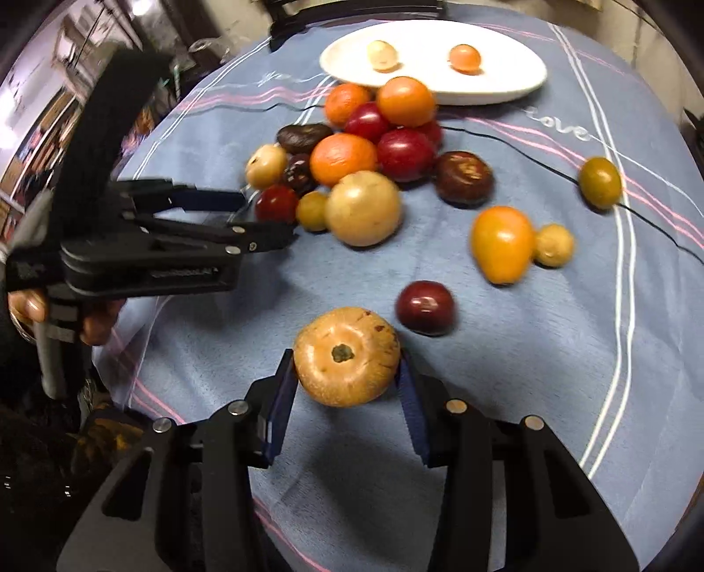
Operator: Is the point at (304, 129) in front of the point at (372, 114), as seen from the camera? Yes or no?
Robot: No.
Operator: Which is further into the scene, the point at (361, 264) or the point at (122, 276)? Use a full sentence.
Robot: Between the point at (361, 264) and the point at (122, 276), the one lying at greater depth is the point at (361, 264).
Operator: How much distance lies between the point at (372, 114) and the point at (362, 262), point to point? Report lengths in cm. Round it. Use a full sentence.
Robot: Measured point to point, the point at (372, 114) and the point at (362, 262) are 11 centimeters apart.
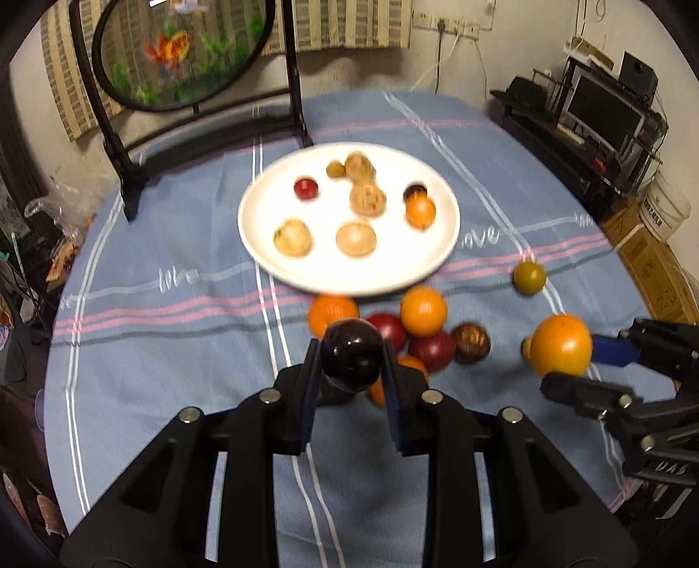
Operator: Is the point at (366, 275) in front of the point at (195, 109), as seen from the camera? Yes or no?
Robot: Yes.
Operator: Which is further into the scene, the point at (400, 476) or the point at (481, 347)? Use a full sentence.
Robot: Between the point at (400, 476) and the point at (481, 347), the one lying at greater depth is the point at (481, 347).
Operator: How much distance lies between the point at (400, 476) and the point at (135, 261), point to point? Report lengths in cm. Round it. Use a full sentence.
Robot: Measured point to point, the point at (400, 476) and the point at (135, 261) are 40 centimeters apart.
